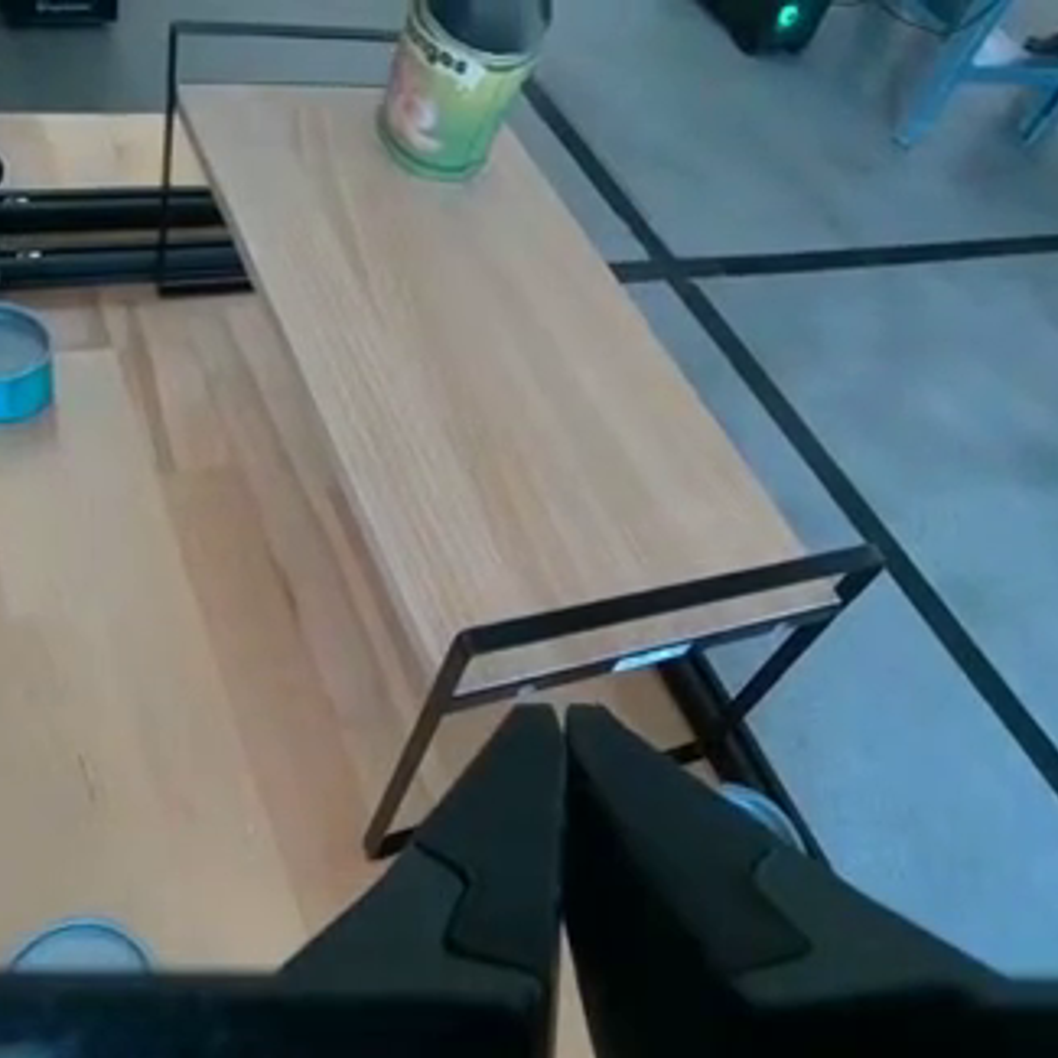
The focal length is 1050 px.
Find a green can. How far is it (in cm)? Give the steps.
Location: (457, 69)
Opposite edges: (396, 62), (511, 96)
Span in pixels = sqrt((511 - 396)^2 + (96 - 62)^2) = 120 px
Actual span: about 6.6 cm
Depth = focal length * actual span / span in pixels = 1050 * 6.6 / 120 = 57.8 cm
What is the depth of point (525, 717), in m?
0.100
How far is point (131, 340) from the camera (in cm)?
66.4
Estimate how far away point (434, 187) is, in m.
0.584
